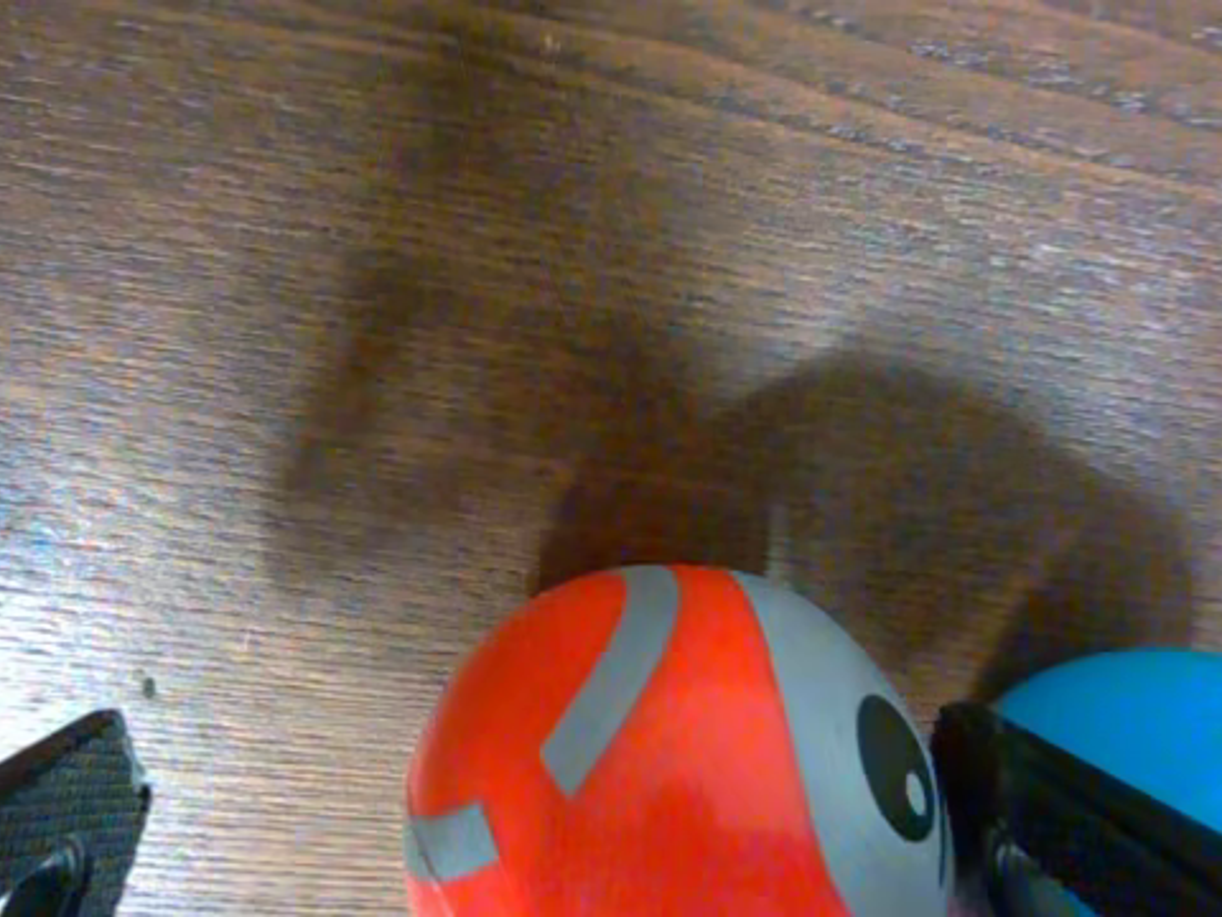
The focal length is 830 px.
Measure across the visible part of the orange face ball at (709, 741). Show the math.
Real size ~ 5.1 cm
Endpoints: (423, 741), (917, 741)
Size in pixels = 917 - 423 = 494 px
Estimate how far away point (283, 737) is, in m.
0.12
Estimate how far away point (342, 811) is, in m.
0.13
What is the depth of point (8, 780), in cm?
7.5
